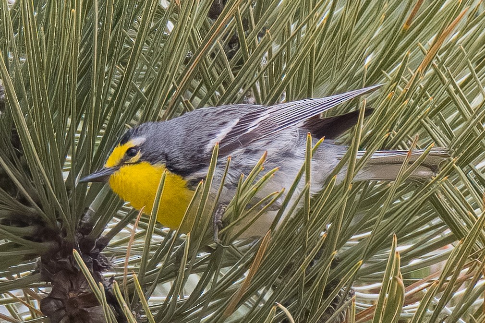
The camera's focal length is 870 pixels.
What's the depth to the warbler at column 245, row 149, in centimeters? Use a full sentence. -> From the viewpoint of this photo, the warbler at column 245, row 149 is 29.9 cm away.
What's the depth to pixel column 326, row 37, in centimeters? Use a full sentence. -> From the viewpoint of this photo, pixel column 326, row 37 is 27.1 cm away.
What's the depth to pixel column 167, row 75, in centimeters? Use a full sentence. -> From the viewpoint of this photo, pixel column 167, row 75 is 25.0 cm away.
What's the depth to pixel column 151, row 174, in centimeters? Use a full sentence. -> From the viewpoint of this photo, pixel column 151, row 174 is 28.5 cm away.
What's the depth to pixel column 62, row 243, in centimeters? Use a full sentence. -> From the viewpoint of this photo, pixel column 62, row 243 is 25.0 cm away.
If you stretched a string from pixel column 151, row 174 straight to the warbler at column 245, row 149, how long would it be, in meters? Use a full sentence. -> distance from pixel column 151, row 174 to the warbler at column 245, row 149 is roughly 0.035 m
